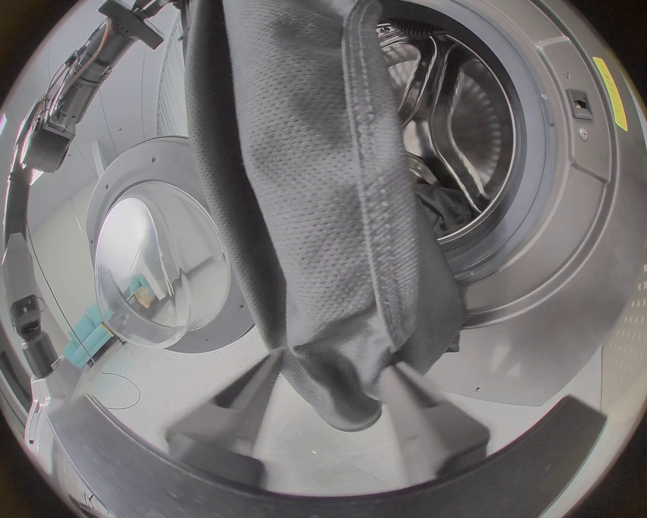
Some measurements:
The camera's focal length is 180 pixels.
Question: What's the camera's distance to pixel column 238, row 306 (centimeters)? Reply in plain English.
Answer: Relative to the camera, pixel column 238, row 306 sits at a depth of 31.1 cm.

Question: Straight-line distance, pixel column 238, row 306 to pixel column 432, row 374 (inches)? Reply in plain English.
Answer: A string stretched from pixel column 238, row 306 to pixel column 432, row 374 would measure 15.7 in.

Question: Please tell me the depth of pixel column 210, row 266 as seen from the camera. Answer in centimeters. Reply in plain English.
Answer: From where the picture was taken, pixel column 210, row 266 is about 27.7 cm away.

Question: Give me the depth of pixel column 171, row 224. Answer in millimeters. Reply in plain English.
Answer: The z-distance from the camera to pixel column 171, row 224 is 237 mm.

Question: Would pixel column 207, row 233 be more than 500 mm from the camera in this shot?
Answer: Nope.

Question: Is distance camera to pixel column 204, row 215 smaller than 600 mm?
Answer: Yep.

